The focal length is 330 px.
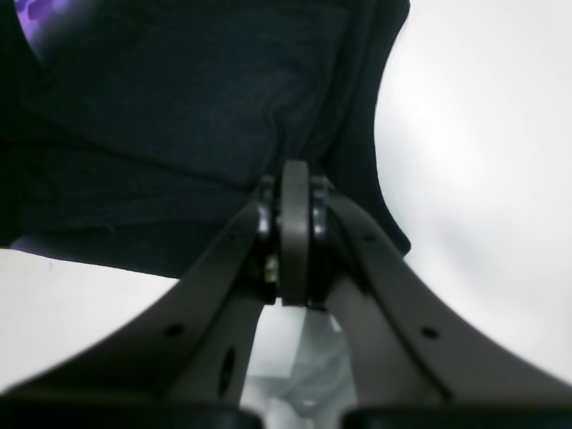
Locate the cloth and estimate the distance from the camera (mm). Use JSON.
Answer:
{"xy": [186, 100], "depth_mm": 186}

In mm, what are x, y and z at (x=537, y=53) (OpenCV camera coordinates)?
(136, -87, 169)

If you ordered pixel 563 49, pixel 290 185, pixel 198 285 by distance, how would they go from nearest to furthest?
pixel 198 285 < pixel 290 185 < pixel 563 49

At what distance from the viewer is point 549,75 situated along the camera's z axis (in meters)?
0.168

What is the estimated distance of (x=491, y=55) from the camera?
0.571ft

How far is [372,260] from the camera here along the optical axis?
0.075 m

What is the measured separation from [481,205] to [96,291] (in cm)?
25.3

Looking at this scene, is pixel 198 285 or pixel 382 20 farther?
pixel 382 20

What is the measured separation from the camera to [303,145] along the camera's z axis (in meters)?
0.170

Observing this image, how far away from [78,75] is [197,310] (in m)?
0.198

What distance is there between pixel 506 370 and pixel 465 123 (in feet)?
0.537

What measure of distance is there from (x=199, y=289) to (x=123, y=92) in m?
0.167

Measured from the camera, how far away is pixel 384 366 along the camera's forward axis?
6.3cm

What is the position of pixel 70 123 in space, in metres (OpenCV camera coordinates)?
(-0.125, -0.053, 0.195)

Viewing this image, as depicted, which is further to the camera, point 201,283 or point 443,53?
point 443,53

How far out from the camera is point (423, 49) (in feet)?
0.597

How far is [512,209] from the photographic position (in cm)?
17.4

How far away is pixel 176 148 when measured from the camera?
18.4 centimetres
